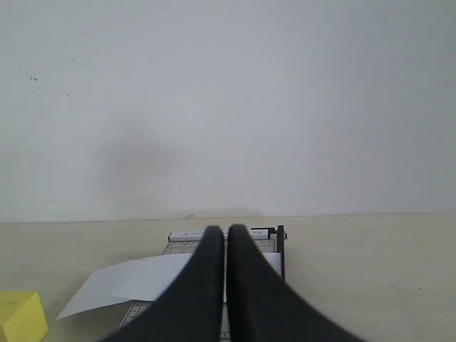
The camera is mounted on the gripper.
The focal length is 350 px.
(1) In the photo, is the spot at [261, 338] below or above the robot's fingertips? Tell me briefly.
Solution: In the photo, the spot at [261, 338] is below the robot's fingertips.
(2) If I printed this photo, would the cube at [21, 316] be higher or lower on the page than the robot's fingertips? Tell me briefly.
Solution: In the photo, the cube at [21, 316] appears lower than the robot's fingertips.
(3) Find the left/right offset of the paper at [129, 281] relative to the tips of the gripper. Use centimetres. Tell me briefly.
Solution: Roughly 12.8 centimeters left for the paper at [129, 281].
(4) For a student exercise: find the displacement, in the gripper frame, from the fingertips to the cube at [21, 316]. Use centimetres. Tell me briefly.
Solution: Move 23.9 centimeters left, 25.1 centimeters down and 22.6 centimeters forward.
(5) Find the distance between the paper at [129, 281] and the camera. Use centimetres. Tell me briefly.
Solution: The paper at [129, 281] sits about 47.9 centimeters away.
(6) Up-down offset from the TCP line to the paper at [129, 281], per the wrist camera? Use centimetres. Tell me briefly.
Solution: Go 25.4 centimeters down.
